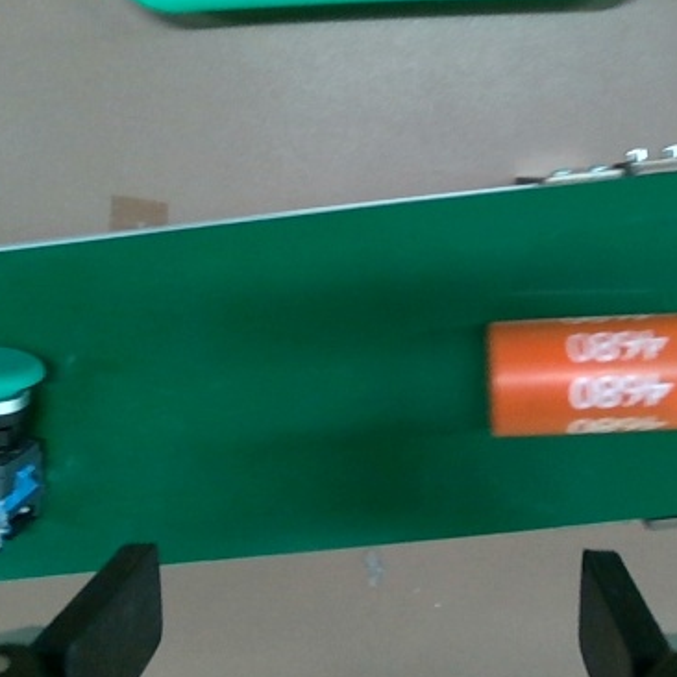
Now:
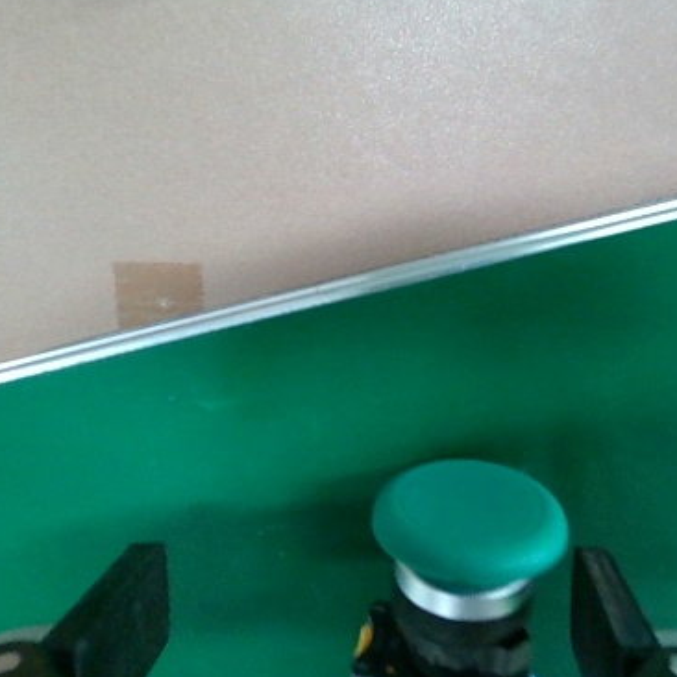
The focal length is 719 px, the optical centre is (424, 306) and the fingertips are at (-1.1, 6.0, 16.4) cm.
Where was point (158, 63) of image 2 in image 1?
[159, 76]
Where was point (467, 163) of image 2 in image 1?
[339, 163]
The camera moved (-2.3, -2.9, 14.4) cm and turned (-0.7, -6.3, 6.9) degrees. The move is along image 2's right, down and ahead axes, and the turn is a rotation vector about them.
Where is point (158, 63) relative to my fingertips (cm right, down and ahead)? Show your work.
Match in image 1: (159, 76)
Lens distortion: small
Without the rotation = (159, 76) rotated by (0.7, 6.3, -6.9) degrees = (220, 102)
Shift in x = 220 − 158 = 62 px
Pixels from centre = 220 − 424 = -204 px
Depth = (focal length × move right − pixels from centre × move ahead) / shift = (719 × (-2.3) − (-204) × 14.4) / 62 = (-1653.7 − (-2937.6)) / 62 = 1283.9 / 62 = 20.7 cm
Right of the camera = (x − centre x) × depth / focal length = (158 − 424) × 20.7 / 719 = -7.7 cm
Down from the camera = (y − centre y) × depth / focal length = (63 − 306) × 20.7 / 719 = -7.0 cm
From the fingertips = (right, down, depth) − fingertips = (-7.7, -7.0, 20.7) − (-1.1, 6.0, 16.4) = (-6.6, -13.0, 4.3) cm
Between the fingers? no
